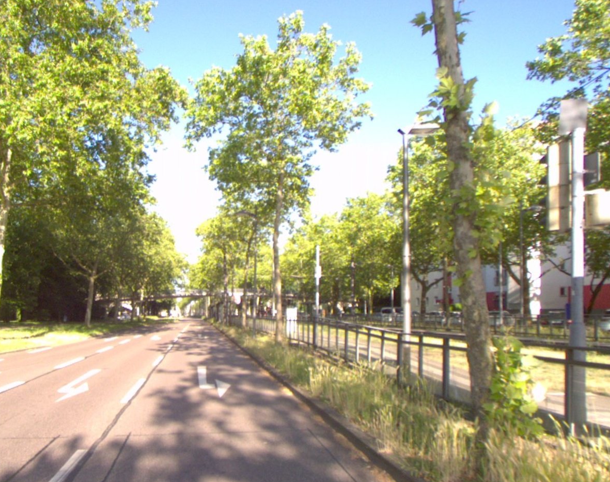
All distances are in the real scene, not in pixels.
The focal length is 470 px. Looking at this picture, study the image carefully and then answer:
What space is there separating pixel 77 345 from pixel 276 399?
17936 mm

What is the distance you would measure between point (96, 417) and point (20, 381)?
5429mm

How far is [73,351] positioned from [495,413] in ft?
64.3

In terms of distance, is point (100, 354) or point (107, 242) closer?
point (100, 354)

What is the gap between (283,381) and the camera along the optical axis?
986cm

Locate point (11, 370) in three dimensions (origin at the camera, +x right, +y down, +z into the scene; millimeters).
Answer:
(-9179, 3882, 12610)

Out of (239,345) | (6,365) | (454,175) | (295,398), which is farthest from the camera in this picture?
(239,345)

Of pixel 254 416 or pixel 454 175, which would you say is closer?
pixel 454 175

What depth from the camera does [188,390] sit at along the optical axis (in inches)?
370

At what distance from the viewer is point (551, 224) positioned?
6.86 meters

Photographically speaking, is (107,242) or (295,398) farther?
(107,242)

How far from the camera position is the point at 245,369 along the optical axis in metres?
13.1

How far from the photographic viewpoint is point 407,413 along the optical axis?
6864mm

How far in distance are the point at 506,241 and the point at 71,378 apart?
10.5 metres

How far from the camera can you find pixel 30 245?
4415 cm

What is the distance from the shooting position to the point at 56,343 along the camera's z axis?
22.4 meters

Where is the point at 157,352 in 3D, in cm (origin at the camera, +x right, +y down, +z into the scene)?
(-624, 455, 1844)

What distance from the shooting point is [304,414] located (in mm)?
7267

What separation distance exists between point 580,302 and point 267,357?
885 centimetres

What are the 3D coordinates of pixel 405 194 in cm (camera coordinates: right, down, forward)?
(149, -72, 879)

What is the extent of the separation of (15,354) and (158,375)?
33.2ft

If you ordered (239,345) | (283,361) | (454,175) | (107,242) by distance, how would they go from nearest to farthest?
(454,175) → (283,361) → (239,345) → (107,242)

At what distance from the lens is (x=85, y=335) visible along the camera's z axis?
1124 inches
